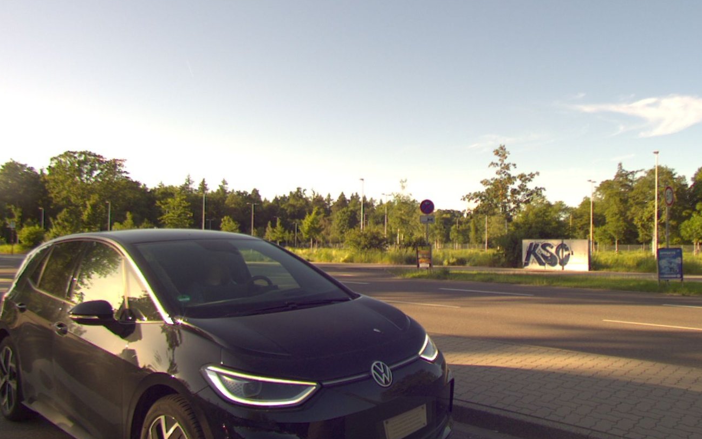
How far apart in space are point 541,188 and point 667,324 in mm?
20471

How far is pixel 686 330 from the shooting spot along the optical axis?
808 centimetres

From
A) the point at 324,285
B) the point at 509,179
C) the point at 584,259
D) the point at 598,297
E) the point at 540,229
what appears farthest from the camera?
the point at 509,179

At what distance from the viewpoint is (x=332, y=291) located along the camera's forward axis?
4048 mm

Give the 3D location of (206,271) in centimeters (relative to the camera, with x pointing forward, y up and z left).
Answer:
(462, -42, 121)

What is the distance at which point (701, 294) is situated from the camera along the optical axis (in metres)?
14.2

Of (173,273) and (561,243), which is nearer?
(173,273)

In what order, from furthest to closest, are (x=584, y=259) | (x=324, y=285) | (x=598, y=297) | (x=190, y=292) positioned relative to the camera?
1. (x=584, y=259)
2. (x=598, y=297)
3. (x=190, y=292)
4. (x=324, y=285)

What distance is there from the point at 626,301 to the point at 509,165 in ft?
56.1

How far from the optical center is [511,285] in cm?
1788

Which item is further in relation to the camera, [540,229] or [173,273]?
[540,229]

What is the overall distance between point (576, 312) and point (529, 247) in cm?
1580

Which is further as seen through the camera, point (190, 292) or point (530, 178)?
point (530, 178)

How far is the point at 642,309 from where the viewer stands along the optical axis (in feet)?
35.2

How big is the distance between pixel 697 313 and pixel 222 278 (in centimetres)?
963

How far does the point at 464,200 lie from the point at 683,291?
1519 cm

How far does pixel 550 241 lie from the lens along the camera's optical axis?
986 inches

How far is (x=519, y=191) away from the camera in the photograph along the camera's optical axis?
27660mm

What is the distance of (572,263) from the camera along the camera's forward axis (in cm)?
2430

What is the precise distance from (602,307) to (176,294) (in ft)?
32.0

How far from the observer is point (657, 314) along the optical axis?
10.0m

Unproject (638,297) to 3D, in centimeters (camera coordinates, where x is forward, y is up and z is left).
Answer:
(1372, -198, -751)

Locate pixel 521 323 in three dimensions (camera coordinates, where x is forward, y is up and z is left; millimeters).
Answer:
(8964, -1703, -2880)
